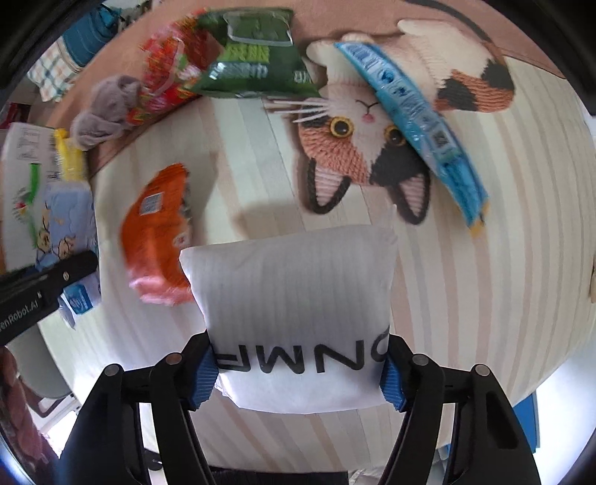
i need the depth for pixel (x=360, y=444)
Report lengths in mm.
Maybe 148 mm.
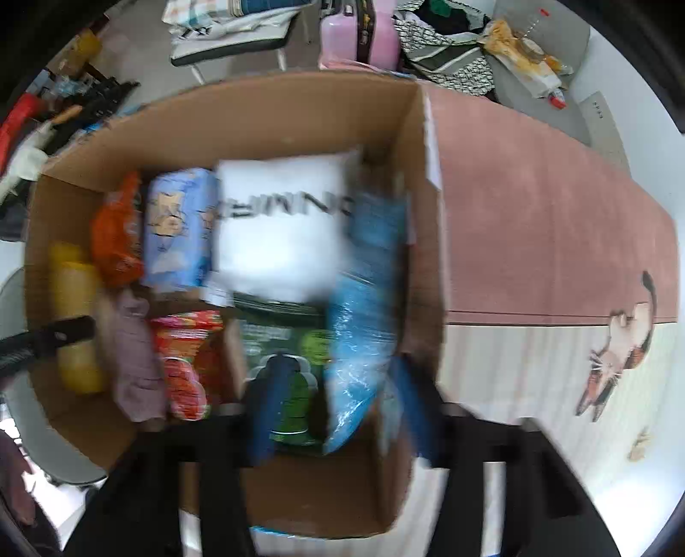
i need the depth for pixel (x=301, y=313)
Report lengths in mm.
Maybe 161 mm.
